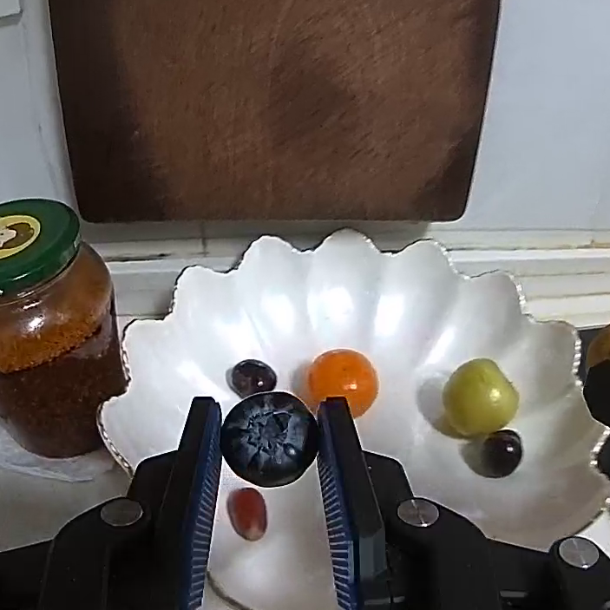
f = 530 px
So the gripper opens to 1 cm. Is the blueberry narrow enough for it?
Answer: No
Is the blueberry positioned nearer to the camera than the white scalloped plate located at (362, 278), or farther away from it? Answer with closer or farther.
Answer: Closer
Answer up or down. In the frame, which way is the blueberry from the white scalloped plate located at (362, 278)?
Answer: Down
